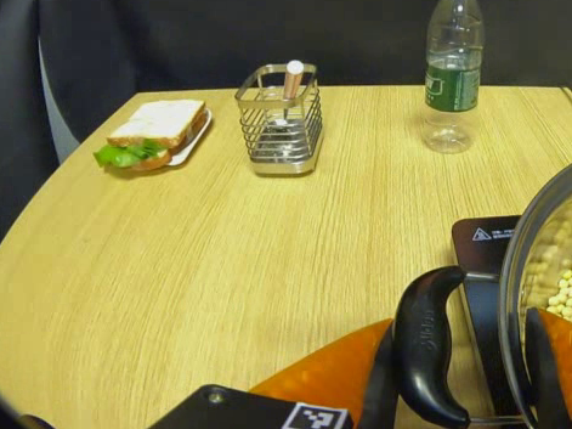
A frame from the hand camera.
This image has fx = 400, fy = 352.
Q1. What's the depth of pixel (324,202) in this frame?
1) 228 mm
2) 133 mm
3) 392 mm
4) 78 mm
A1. 3

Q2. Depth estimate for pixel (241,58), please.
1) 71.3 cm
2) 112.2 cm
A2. 1

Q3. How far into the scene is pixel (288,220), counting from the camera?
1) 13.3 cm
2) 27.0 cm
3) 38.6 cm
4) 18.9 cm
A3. 3

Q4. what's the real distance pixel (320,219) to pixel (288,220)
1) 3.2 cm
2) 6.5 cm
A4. 1

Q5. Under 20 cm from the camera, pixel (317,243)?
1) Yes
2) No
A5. 2

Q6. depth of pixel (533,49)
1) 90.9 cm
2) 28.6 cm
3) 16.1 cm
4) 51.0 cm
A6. 4

